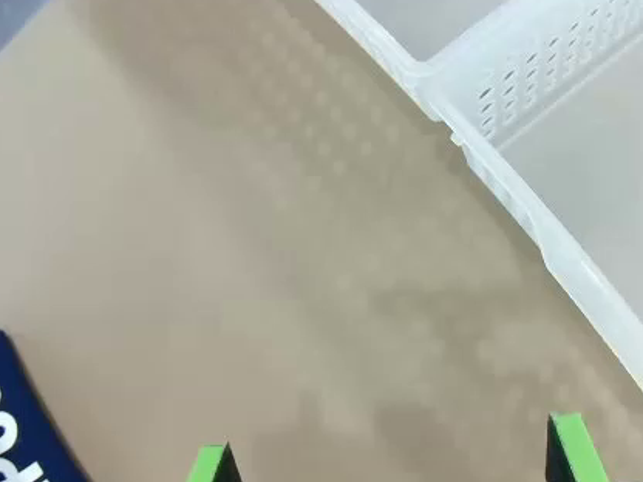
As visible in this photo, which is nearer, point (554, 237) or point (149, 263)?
point (554, 237)

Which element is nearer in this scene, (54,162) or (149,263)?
(149,263)

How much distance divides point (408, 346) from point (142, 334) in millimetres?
135

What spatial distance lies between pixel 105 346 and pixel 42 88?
0.176m

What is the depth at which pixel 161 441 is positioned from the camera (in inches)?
10.40

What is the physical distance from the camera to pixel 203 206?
28.0 centimetres

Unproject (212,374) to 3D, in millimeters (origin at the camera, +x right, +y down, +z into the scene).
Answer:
(-53, 64, 263)

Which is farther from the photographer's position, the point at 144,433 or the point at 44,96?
the point at 44,96

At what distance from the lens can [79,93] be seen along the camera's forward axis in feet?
1.039

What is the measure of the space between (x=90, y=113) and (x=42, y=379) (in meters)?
0.158

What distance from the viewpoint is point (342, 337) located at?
0.820 ft

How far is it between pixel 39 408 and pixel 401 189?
9.06 inches

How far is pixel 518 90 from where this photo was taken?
213 millimetres

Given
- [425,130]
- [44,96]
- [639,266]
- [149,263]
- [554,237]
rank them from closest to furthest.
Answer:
[554,237] < [639,266] < [425,130] < [149,263] < [44,96]

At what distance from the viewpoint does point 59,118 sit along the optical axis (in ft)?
1.043

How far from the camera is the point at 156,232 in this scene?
0.933 ft

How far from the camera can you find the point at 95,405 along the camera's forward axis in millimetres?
278

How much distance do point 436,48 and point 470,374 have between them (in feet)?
0.505

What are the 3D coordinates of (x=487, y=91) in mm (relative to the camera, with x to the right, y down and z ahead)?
(62, -57, 201)

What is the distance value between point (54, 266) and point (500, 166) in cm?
25.0

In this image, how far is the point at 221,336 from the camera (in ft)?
0.869

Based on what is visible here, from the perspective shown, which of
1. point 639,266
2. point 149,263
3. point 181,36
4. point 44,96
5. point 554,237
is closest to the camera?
point 554,237

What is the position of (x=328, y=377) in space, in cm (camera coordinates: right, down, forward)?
(0.3, 6.2, 24.8)
